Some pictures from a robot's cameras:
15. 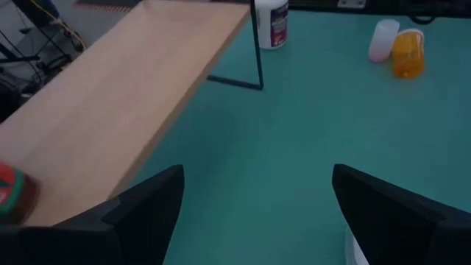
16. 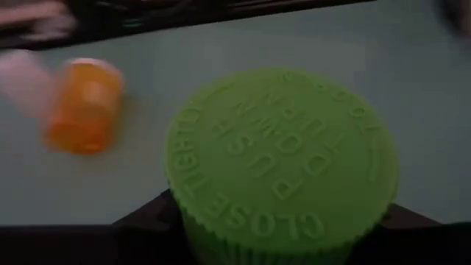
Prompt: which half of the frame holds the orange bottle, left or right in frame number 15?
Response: Right

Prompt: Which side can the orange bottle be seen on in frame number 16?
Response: Left

